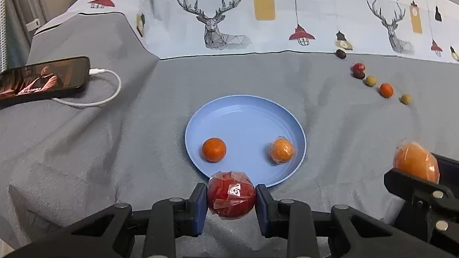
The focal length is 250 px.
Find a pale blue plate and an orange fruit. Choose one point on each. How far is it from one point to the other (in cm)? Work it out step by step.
Pale blue plate: pixel (247, 122), depth ≈ 46.1 cm
Orange fruit: pixel (214, 148), depth ≈ 38.9 cm
Offset across the image ≈ 7.1 cm
Depth offset = 46.1 - 38.9 = 7.2 cm
Distance = sqrt(offset across the image^2 + depth offset^2) = sqrt(7.1^2 + 7.2^2) = 10.1 cm
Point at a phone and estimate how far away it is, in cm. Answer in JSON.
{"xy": [59, 78], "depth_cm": 28.0}
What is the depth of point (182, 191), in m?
0.347
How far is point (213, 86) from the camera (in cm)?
54.0
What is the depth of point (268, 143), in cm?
43.2
